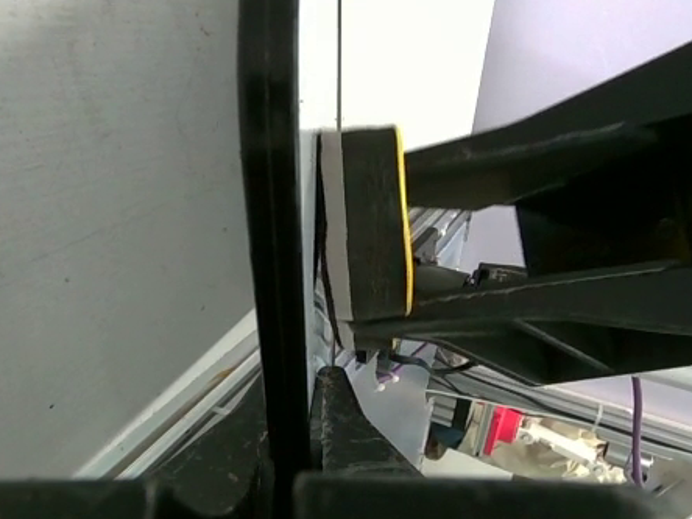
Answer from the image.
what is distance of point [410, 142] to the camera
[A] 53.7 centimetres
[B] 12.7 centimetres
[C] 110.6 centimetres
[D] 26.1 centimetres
A
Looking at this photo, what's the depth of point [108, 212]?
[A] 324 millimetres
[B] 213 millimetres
B
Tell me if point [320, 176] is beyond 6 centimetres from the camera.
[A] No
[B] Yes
B
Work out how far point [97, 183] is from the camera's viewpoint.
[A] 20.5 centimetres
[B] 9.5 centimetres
A
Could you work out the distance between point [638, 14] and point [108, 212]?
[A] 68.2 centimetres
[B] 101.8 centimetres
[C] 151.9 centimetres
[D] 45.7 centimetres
A
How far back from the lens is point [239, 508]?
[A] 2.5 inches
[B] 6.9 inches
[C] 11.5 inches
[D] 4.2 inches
A
